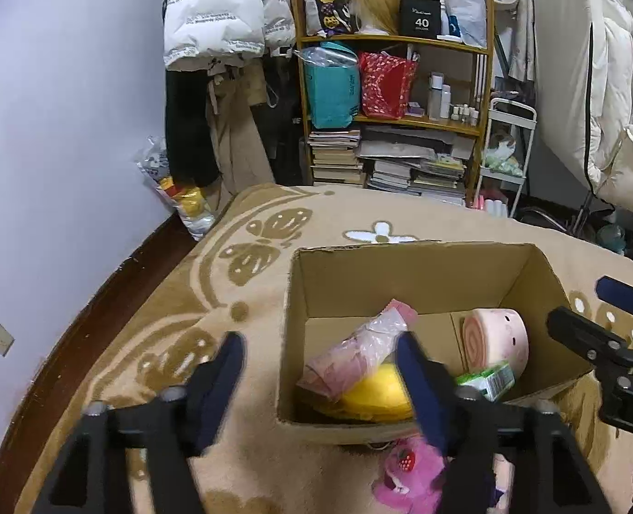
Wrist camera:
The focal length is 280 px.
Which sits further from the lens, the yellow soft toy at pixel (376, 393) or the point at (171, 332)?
the point at (171, 332)
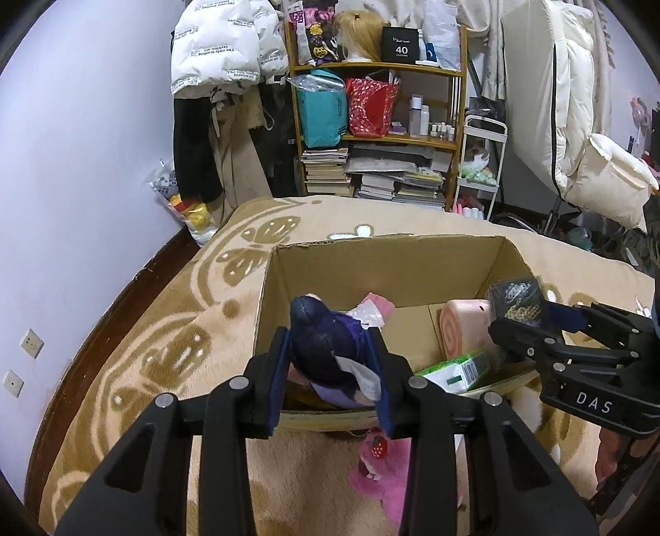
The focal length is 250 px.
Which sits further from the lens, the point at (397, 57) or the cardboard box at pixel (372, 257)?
the point at (397, 57)
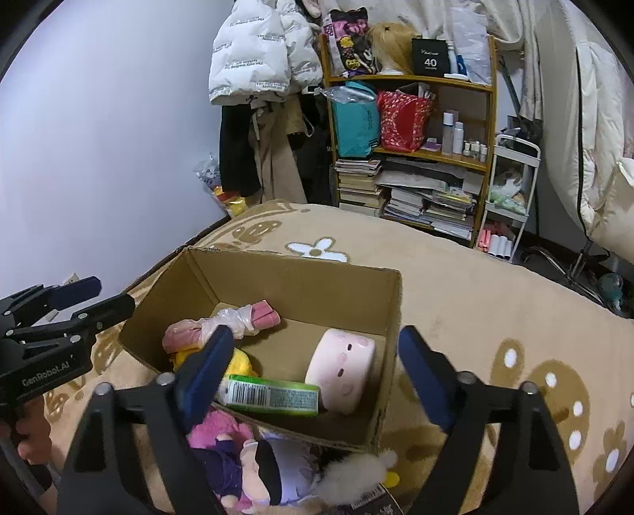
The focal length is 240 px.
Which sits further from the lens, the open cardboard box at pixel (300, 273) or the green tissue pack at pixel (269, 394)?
the open cardboard box
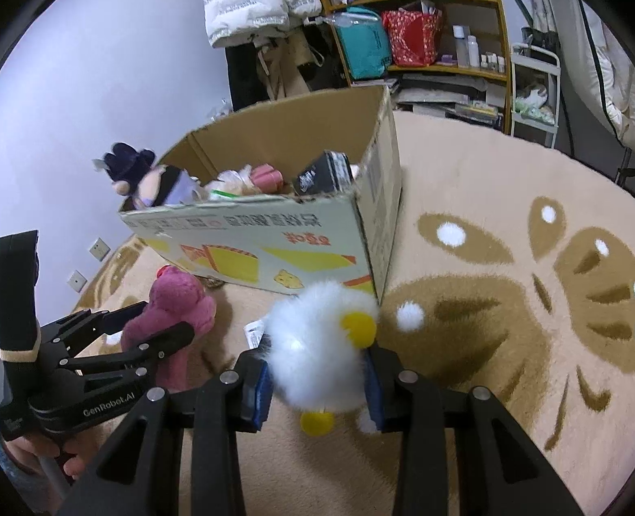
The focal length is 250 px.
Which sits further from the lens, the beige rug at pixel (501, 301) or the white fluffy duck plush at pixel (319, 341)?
the beige rug
